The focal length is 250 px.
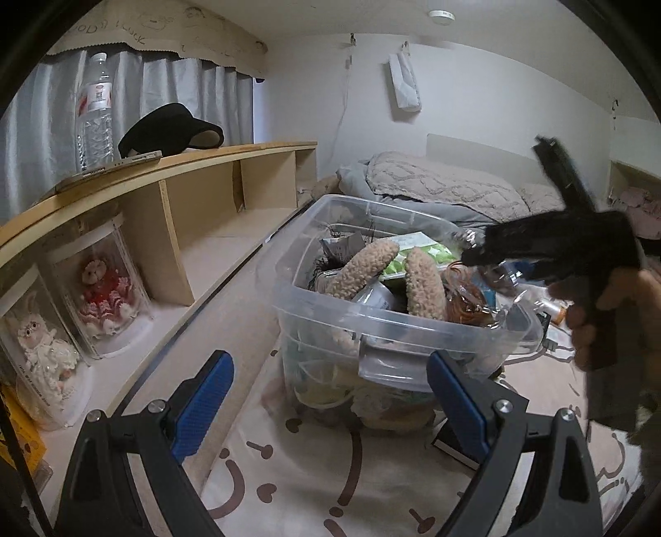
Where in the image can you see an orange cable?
(467, 305)

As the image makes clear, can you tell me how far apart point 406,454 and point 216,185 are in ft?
3.189

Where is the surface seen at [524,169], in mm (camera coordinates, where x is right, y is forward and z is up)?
(1061, 964, 616)

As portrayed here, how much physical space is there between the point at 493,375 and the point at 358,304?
0.337m

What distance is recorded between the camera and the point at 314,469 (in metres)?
0.225

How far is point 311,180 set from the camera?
4.149 feet

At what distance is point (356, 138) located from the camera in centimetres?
112.2

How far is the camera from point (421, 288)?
218mm

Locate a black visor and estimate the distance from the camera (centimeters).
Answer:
(169, 128), 34.9 centimeters

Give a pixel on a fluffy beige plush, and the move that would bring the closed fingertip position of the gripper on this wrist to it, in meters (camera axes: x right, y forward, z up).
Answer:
(421,281), offset (0.086, 0.092, 0.037)

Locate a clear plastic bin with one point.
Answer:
(372, 318)

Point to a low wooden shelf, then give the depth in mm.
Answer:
(198,193), 740 mm

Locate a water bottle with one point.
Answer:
(96,115)

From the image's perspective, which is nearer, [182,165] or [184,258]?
[182,165]

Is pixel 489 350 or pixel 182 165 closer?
pixel 489 350

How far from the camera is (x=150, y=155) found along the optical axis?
0.271 meters

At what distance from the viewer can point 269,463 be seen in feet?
0.731

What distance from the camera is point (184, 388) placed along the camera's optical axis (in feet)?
0.264

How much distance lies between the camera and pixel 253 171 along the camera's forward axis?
958mm

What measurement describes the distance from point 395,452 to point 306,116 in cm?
137.5

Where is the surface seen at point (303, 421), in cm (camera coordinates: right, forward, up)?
(-3.1, 28.4, -17.3)

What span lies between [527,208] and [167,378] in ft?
4.015

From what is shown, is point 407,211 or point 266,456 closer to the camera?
point 266,456
